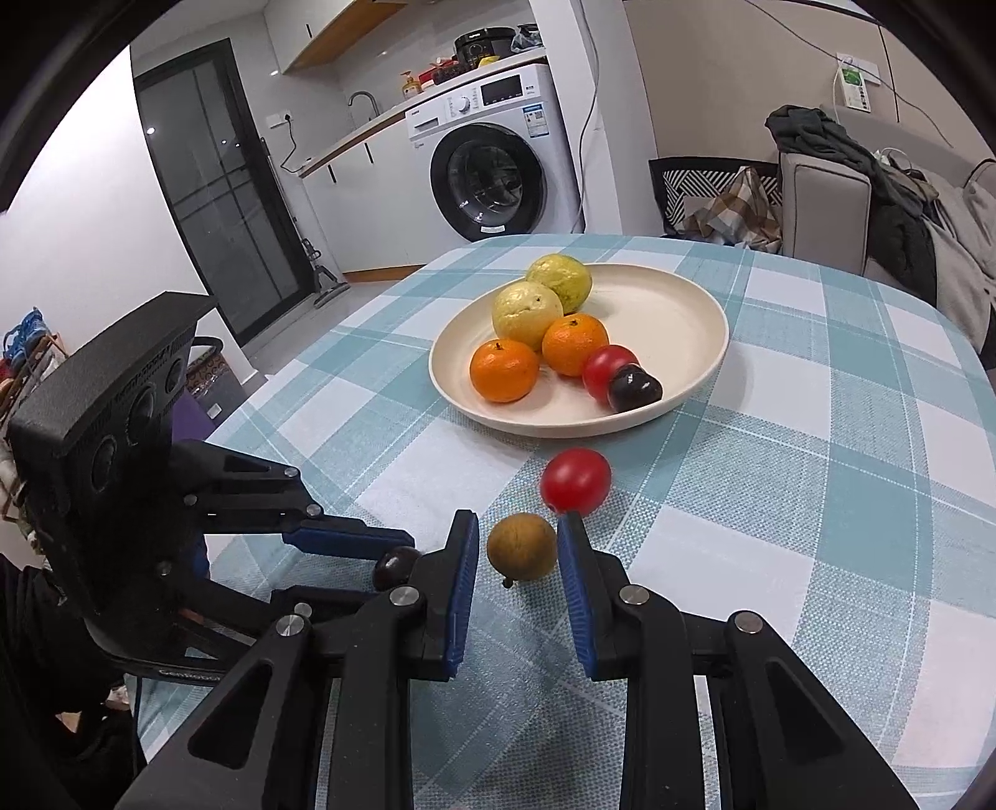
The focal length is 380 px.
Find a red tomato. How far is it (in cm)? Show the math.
Pixel: (576, 482)
Endpoints: (541, 477), (611, 484)
Span in pixels = √((611 − 541)² + (484 − 477)²) = 70 px
True span ≈ 3.0 cm
Distance from the camera = focal length × true span / span in pixels = 380 × 3.0 / 70 = 16.3 cm
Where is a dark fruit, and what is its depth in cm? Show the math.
Pixel: (634, 389)
Endpoints: (608, 394), (655, 378)
Span in pixels = √((655 − 608)² + (394 − 378)²) = 50 px
True span ≈ 2.4 cm
Distance from the camera = focal length × true span / span in pixels = 380 × 2.4 / 50 = 18.2 cm
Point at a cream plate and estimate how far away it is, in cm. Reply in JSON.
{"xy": [655, 313], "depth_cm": 26.3}
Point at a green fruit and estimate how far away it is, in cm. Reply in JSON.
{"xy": [554, 271], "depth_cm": 26.1}
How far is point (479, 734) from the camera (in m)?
0.108
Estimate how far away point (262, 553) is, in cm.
19.5
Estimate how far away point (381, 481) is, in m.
0.216
